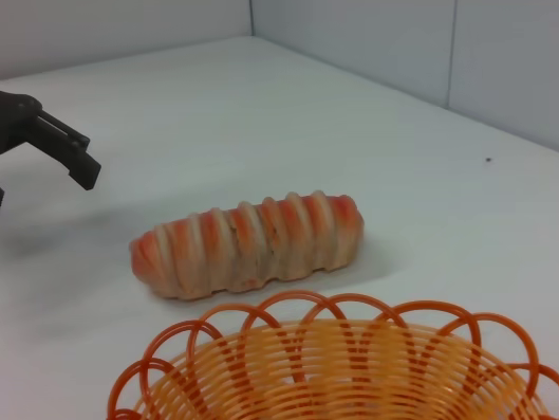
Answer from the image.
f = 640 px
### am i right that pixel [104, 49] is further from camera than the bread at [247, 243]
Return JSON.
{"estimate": true}

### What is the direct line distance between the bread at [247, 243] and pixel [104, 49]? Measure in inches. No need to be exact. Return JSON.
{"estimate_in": 24}

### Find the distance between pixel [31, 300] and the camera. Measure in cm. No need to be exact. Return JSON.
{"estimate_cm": 40}

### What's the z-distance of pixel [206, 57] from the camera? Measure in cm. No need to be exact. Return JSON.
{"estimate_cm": 88}

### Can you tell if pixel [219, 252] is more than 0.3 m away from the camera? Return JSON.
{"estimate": true}

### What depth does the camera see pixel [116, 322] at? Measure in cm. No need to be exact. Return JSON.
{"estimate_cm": 37}

